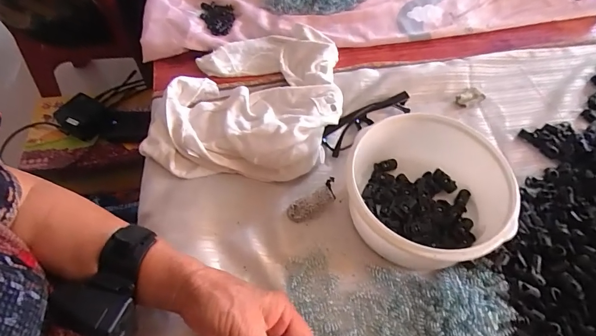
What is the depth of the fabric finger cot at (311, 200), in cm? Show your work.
Edge pixels: (286, 213), (334, 180)
True size ~ 6.5 cm
Size in pixels = sqrt((334 - 286)**2 + (213 - 180)**2) = 58 px
Focal length ~ 370 px
Distance from the camera = focal length * true size / size in pixels = 370 * 6.5 / 58 = 41.5 cm
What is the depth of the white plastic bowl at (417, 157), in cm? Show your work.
Edge pixels: (348, 191), (520, 192)
True size ~ 17.7 cm
Size in pixels = sqrt((520 - 348)**2 + (192 - 191)**2) = 172 px
Distance from the camera = focal length * true size / size in pixels = 370 * 17.7 / 172 = 38.1 cm
